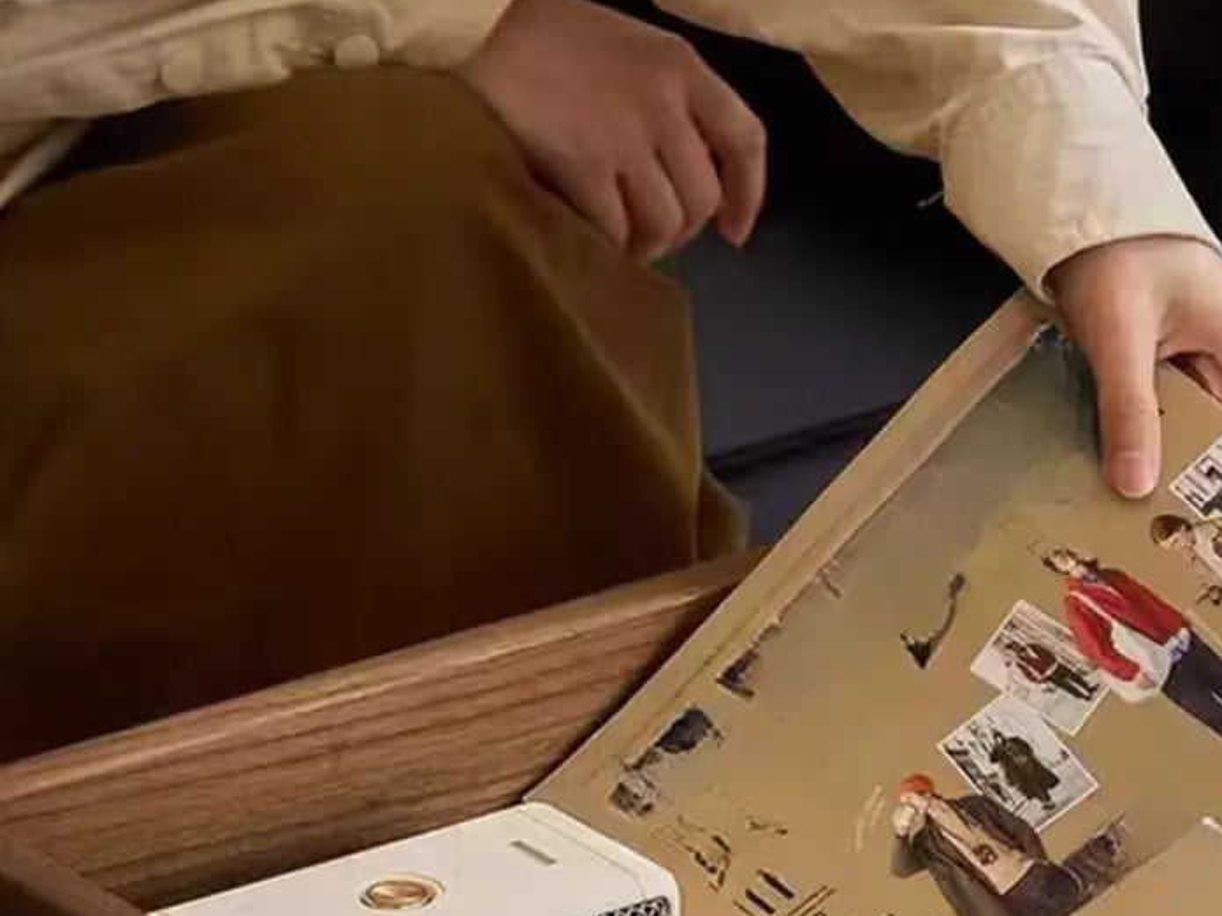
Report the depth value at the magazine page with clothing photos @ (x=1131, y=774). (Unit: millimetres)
2174 millimetres

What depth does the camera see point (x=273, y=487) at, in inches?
89.0 inches

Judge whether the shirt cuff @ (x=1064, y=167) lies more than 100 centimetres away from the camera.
Yes

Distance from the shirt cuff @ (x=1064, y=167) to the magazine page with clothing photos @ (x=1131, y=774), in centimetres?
20.2 centimetres

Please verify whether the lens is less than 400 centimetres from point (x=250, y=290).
Yes

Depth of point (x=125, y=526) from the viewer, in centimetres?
224.4 centimetres

